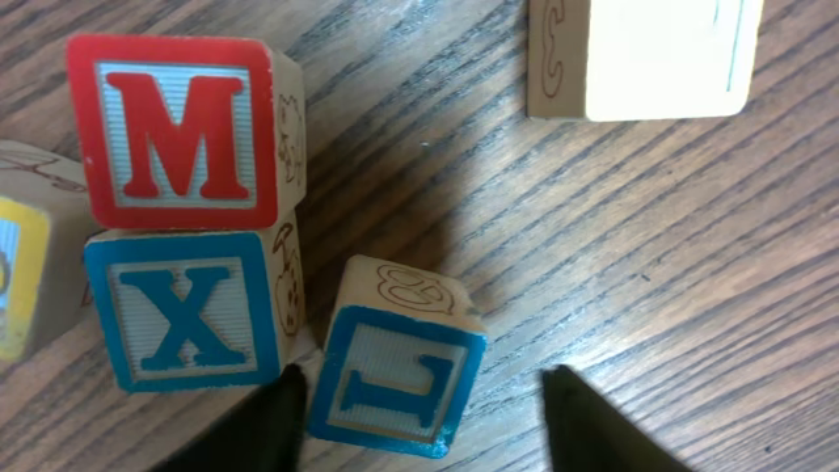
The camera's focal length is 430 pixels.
If columns are counted from the image's left edge, is the blue-faced cube at pixel [407, 342]'s column number minus the yellow-framed block at pixel [21, 281]'s negative or positive?
positive
Would sliding the pale block at pixel [645, 59] a little leftward in the image bring it nearer to the yellow-framed block at pixel [21, 281]?
yes
Going from the bottom of the image toward the top, which do you get to later: the pale block at pixel [645, 59] or the blue-faced cube at pixel [407, 342]?
the pale block
Which of the two gets the larger horizontal pixel coordinate, the blue-faced cube at pixel [407, 342] or the pale block at pixel [645, 59]?
the pale block
